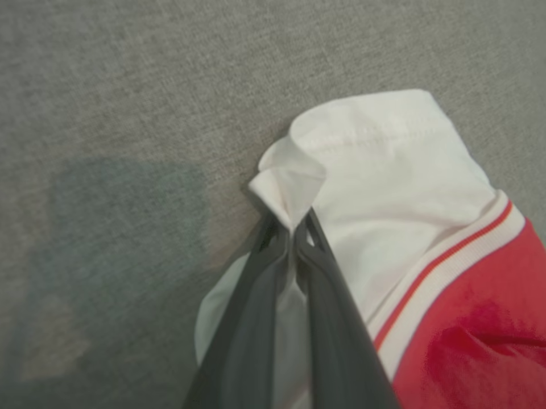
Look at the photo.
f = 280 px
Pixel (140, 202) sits 3.1 in from the camera.
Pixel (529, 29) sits 6.0 in from the camera.
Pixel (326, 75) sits 3.9 in from the camera.
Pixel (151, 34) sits 3.2 in from the camera.
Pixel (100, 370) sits 3.0 in from the camera.
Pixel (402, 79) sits 4.4 in from the camera.
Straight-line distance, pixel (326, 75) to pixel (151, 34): 2.3 in.
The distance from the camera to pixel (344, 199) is 3.9 in.
